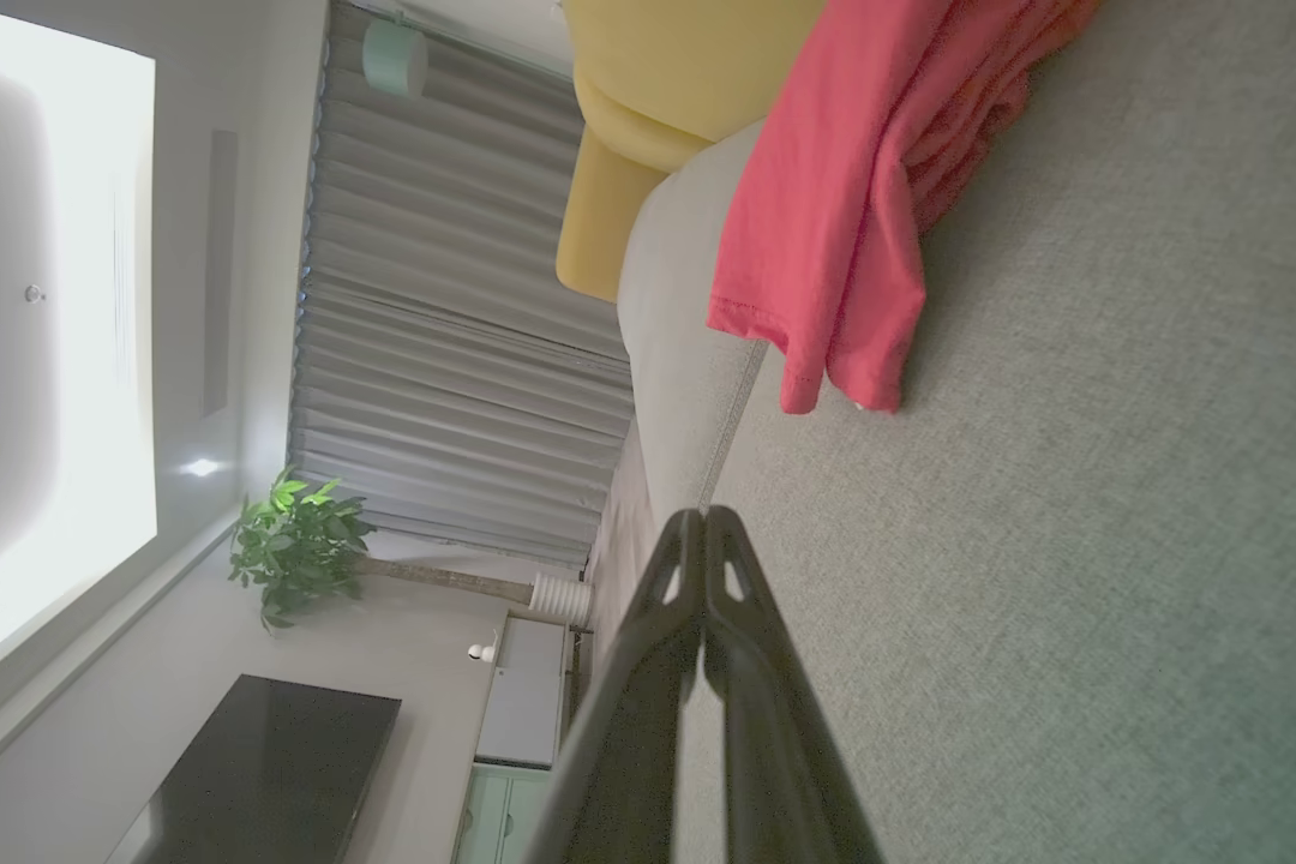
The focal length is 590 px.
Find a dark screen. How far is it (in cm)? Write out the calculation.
Location: (265, 780)
Edges: (174, 766), (363, 797)
Size in the image = √((363 - 174)² + (797 - 766)²) = 192 px
Actual size ≈ 71.9 cm
Distance = focal length · actual size / size in the image = 590 · 71.9 / 192 = 220.9 cm
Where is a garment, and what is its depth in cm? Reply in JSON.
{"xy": [853, 204], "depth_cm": 19.4}
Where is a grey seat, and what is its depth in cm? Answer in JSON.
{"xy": [1129, 540], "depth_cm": 12.9}
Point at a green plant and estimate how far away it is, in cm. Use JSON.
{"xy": [295, 546], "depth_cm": 311.7}
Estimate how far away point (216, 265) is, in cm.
306.0
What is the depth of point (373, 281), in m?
3.447
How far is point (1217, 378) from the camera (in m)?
0.119
